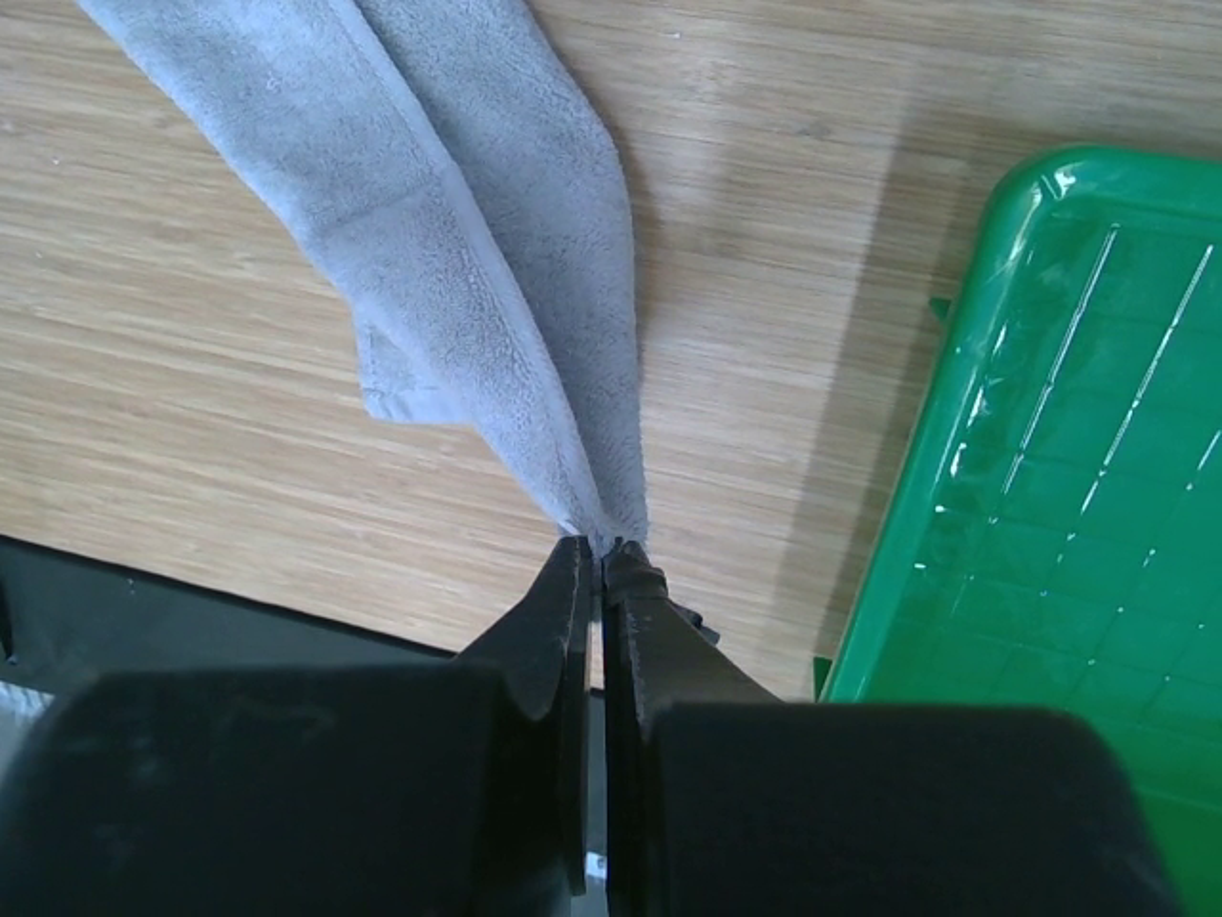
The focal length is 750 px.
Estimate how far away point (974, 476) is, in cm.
26.2
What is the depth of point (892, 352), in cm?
25.1
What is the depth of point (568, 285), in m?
0.236
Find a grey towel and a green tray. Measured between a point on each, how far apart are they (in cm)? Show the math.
Grey towel: at (291, 85), depth ≈ 24.0 cm
Green tray: at (1045, 572), depth ≈ 27.2 cm
Gap across the image ≈ 30.9 cm
Depth gap = 27.2 - 24.0 = 3.2 cm
Total distance = √(gap across the image² + depth gap²) = √(30.9² + 3.2²) = 31.1 cm
